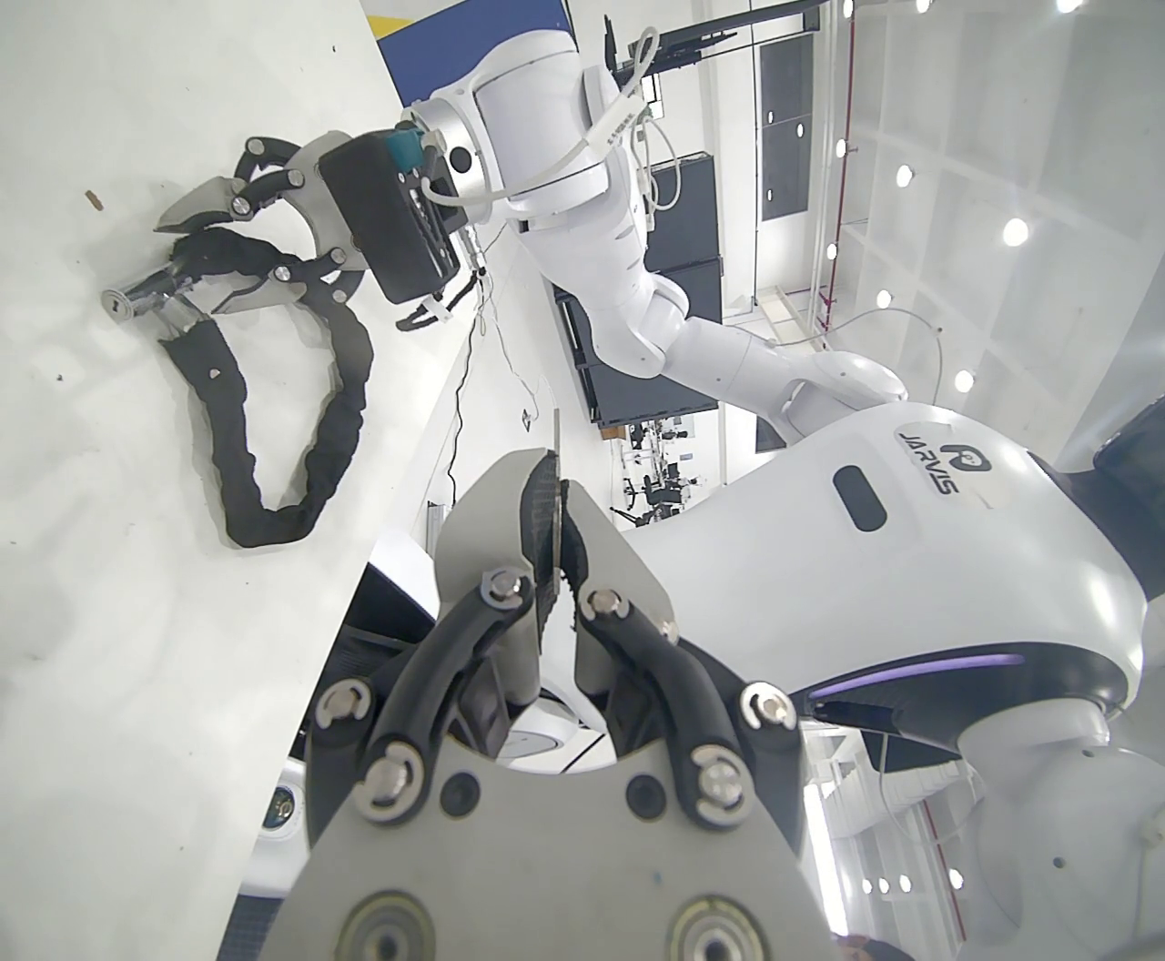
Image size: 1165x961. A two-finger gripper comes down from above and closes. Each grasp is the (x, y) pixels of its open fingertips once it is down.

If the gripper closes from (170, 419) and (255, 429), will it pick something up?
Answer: Yes

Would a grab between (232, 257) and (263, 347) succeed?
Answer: No

